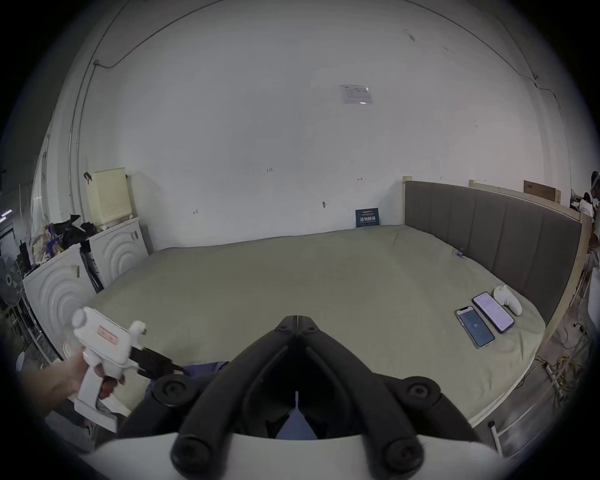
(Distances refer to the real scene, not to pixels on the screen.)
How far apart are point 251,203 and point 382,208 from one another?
3.050ft

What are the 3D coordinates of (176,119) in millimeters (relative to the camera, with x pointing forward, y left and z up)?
(956, 969, 953)

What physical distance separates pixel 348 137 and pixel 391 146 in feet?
1.039

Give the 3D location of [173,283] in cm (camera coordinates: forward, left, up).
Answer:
(69.6, 60.7, -20.9)

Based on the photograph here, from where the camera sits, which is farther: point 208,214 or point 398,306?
point 208,214

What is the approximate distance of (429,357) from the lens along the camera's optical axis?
0.847 feet

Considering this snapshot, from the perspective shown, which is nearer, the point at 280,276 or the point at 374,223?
the point at 280,276

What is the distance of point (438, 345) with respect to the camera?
0.275 meters

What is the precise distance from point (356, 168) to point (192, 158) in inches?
46.72

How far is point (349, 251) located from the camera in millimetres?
838

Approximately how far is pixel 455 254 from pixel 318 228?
866mm

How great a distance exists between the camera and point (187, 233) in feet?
4.132

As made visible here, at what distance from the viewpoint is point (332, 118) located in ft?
3.260

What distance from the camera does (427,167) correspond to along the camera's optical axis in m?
1.054

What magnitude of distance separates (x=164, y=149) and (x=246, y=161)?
2.510ft

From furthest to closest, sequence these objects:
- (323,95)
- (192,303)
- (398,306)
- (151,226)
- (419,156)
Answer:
1. (151,226)
2. (419,156)
3. (323,95)
4. (192,303)
5. (398,306)

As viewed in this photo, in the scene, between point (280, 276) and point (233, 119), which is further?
point (233, 119)

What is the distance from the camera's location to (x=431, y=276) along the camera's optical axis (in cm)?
50.1

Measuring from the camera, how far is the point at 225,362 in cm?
33.1

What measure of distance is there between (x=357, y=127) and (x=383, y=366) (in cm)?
127.2

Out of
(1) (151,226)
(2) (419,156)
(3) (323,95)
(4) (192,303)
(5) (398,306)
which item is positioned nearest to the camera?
(5) (398,306)

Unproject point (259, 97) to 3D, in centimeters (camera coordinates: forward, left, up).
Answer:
(94.1, 27.7, 97.5)

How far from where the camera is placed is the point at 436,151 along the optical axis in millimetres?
1006
